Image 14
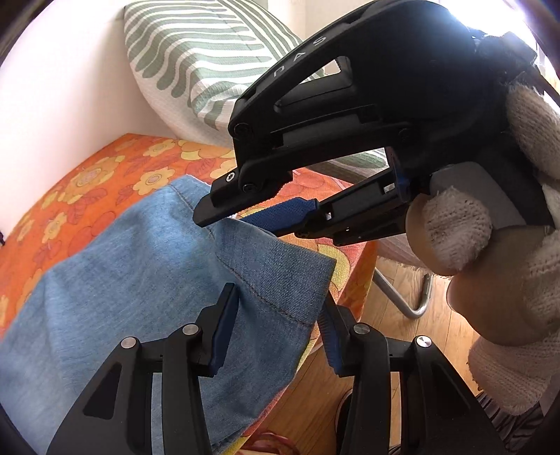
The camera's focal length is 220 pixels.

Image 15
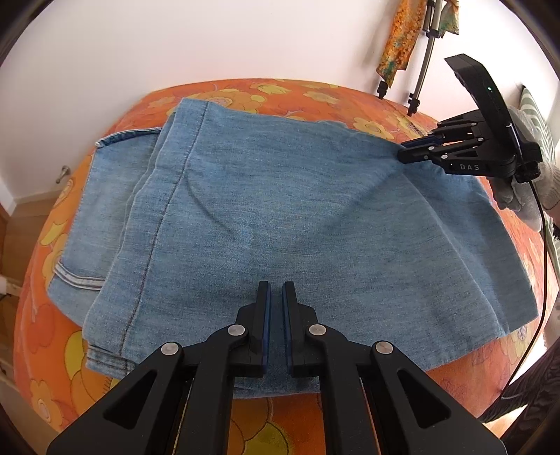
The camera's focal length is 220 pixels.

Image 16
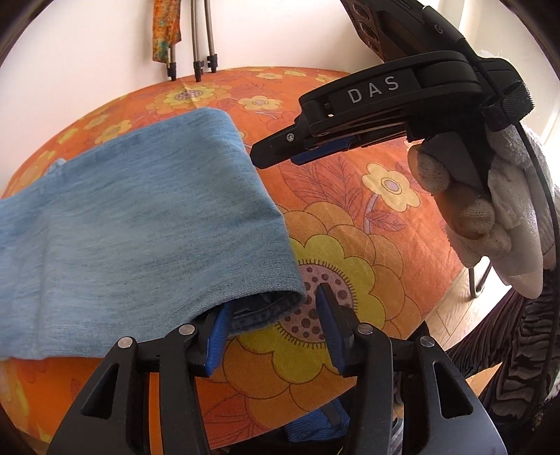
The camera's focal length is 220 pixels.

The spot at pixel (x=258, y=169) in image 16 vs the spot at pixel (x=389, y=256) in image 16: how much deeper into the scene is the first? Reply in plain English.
About 0.042m further away.
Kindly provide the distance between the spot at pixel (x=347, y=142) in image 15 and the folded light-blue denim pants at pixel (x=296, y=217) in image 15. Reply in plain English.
Looks like 0.117m.
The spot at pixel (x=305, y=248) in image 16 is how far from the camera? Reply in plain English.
Its depth is about 0.157m.
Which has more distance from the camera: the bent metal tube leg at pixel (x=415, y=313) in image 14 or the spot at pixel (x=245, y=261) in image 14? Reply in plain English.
the bent metal tube leg at pixel (x=415, y=313) in image 14
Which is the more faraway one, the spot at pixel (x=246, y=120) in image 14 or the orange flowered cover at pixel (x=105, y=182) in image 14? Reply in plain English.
The orange flowered cover at pixel (x=105, y=182) in image 14, I'd say.
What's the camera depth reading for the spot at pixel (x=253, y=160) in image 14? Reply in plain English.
About 0.080m.
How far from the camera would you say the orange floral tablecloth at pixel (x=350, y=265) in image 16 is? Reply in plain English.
That's 0.151m.
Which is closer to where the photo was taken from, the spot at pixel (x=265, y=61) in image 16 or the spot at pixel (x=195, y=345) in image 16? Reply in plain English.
The spot at pixel (x=195, y=345) in image 16 is nearer.
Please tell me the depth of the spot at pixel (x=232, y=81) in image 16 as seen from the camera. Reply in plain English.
Maybe 0.376m.
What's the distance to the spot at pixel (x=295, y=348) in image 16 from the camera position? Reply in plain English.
Approximately 0.116m.
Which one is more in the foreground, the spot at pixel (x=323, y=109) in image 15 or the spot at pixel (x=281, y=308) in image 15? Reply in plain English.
That's the spot at pixel (x=281, y=308) in image 15.
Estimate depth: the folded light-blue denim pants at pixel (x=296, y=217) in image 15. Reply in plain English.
Its depth is about 0.148m.
